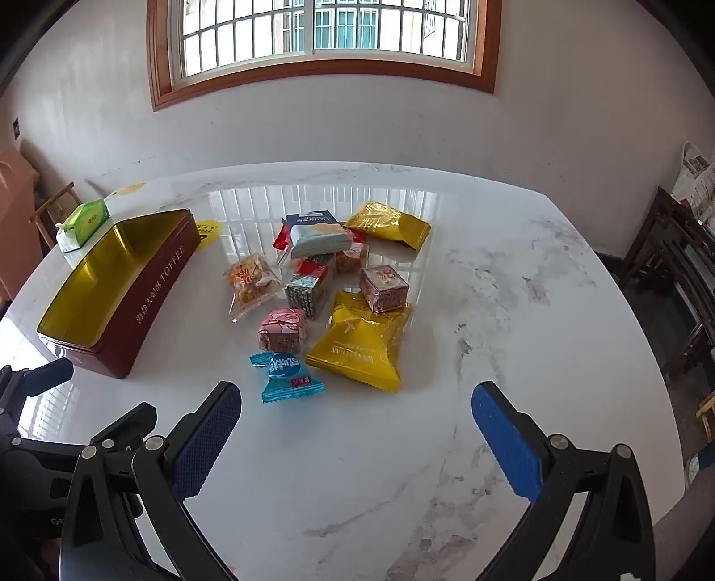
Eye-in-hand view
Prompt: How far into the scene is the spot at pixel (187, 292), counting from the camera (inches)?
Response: 10.7 inches

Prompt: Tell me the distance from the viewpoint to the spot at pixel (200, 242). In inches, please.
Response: 13.4 inches

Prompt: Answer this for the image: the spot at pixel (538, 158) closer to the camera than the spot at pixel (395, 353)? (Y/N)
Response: N

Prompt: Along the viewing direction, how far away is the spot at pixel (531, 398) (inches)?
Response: 7.6 inches

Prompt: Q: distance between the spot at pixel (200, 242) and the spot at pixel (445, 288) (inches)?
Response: 13.0 inches

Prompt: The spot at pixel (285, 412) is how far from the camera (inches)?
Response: 7.4 inches

